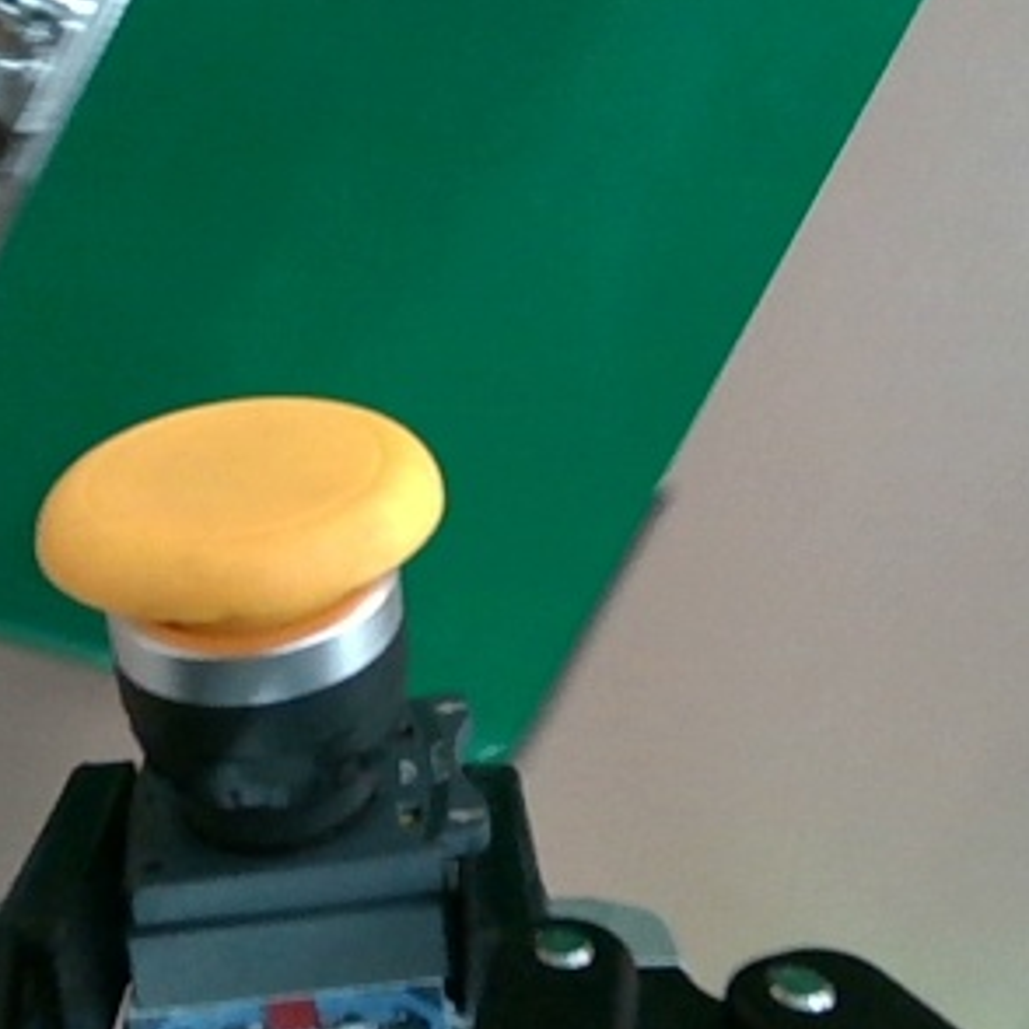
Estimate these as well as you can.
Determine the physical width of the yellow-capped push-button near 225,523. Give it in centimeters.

roughly 4 centimeters

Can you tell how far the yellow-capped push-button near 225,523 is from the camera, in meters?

roughly 0.12 meters

